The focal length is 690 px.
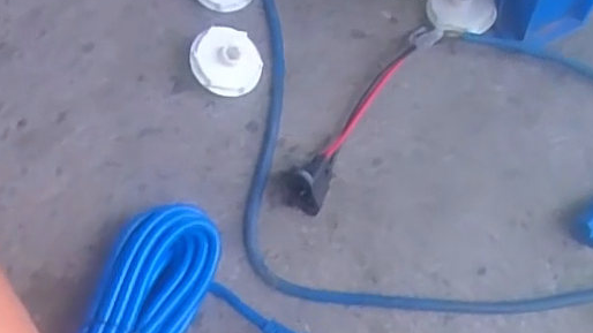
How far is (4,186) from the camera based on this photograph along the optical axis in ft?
1.746

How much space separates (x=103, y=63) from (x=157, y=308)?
0.736 ft

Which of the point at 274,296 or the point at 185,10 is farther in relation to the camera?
the point at 185,10

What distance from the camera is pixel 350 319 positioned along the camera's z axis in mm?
456

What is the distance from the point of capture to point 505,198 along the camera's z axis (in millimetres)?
493

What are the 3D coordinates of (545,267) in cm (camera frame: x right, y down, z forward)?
(17.3, 7.1, 46.6)

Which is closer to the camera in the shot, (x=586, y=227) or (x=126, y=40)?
(x=586, y=227)

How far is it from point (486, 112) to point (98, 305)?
309mm

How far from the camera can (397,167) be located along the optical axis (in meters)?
0.509

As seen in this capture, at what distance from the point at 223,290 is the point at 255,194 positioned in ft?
0.232

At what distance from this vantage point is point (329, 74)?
0.549m

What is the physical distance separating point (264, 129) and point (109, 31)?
158 millimetres

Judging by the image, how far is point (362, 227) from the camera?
484mm

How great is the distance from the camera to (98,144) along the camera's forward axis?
1.743 feet

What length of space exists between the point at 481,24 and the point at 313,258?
0.232 metres

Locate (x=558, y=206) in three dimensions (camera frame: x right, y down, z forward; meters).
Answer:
(0.190, 0.029, 0.485)

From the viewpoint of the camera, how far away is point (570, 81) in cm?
52.6

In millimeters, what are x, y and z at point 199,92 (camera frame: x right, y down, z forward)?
(-75, -57, 541)

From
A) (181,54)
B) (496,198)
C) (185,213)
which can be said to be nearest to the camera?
(185,213)

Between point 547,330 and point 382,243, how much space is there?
12.5 cm

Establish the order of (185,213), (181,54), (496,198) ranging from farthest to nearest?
(181,54) > (496,198) > (185,213)

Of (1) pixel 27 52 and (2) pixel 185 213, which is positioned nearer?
(2) pixel 185 213

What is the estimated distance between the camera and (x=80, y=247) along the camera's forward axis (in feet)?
1.633
